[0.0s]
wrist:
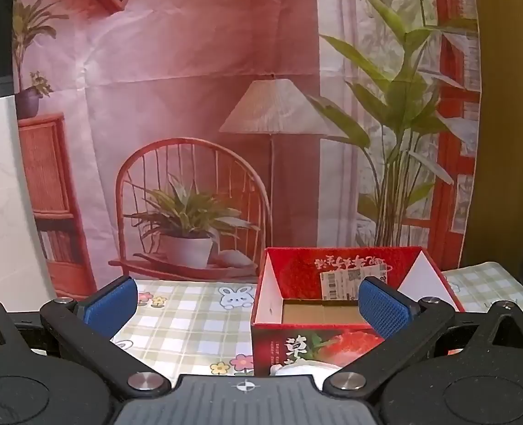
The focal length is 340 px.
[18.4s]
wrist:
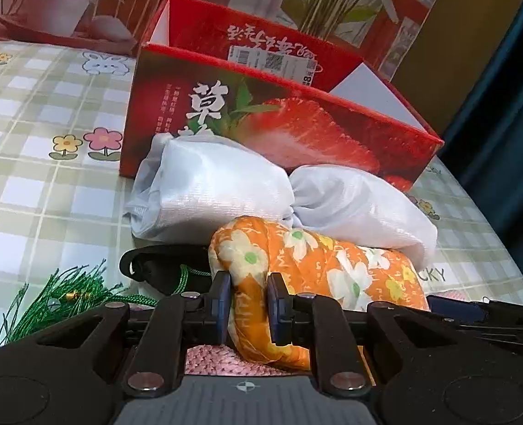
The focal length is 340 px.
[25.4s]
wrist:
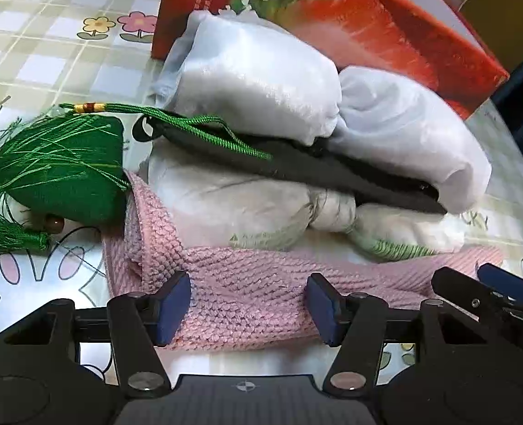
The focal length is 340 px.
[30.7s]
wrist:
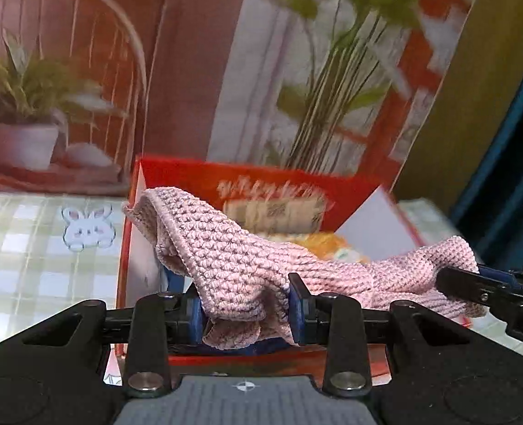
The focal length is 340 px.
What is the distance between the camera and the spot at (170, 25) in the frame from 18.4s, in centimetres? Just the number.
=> 40.8
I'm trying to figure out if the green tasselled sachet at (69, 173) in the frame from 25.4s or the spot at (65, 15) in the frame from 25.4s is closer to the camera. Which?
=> green tasselled sachet at (69, 173) in the frame from 25.4s
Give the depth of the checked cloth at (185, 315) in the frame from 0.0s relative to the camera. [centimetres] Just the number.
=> 66.3
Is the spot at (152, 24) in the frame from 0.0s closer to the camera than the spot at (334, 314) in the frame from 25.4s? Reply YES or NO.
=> NO
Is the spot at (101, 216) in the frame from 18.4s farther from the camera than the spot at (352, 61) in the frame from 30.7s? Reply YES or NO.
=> NO
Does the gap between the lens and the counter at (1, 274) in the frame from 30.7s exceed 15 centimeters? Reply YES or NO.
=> YES
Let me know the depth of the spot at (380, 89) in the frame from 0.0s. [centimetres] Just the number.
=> 67.9
